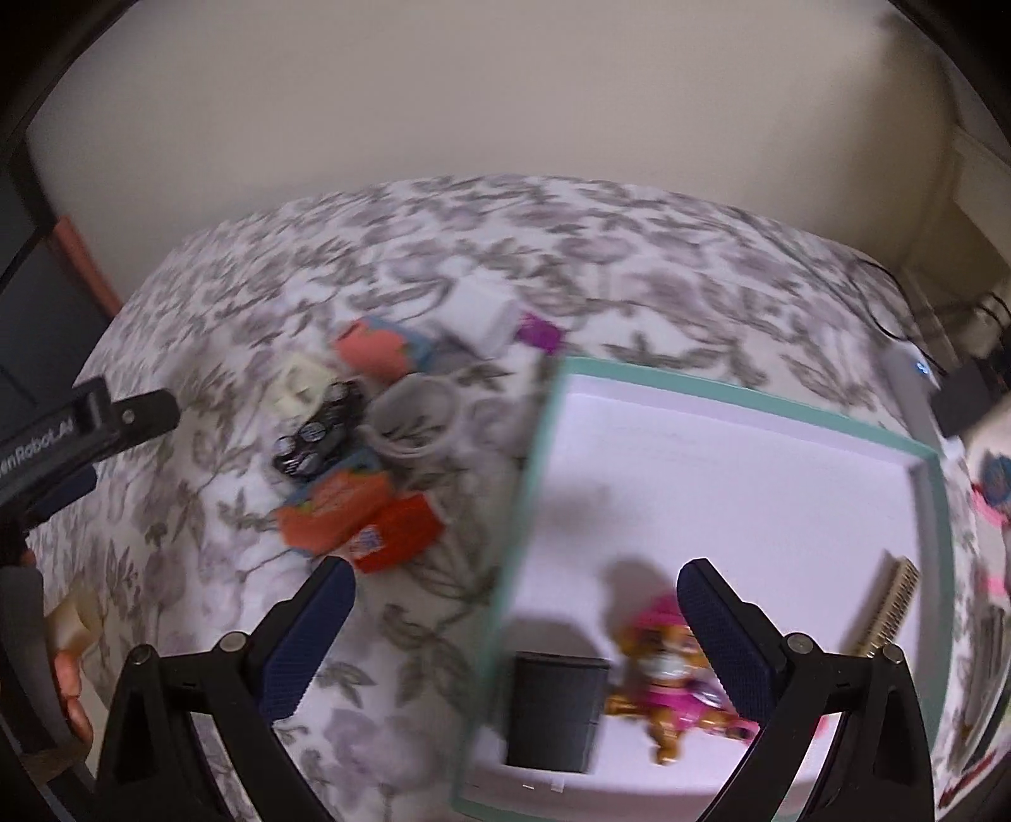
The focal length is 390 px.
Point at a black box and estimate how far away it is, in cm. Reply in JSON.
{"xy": [556, 712], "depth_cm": 12.6}
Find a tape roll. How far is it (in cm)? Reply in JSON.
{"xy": [417, 418], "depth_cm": 23.4}
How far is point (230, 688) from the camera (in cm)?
4.7
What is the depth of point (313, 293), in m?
0.309
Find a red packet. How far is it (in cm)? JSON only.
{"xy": [397, 530], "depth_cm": 18.1}
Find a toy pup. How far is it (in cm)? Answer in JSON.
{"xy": [669, 677], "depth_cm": 12.5}
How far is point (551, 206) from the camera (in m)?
0.343
